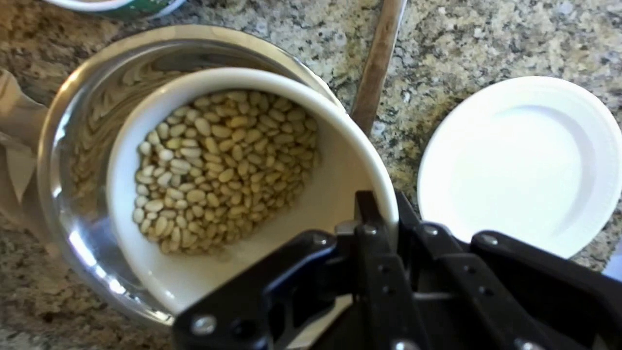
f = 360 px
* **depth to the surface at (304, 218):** 193mm
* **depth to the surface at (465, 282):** 92mm
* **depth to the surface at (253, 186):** 182mm
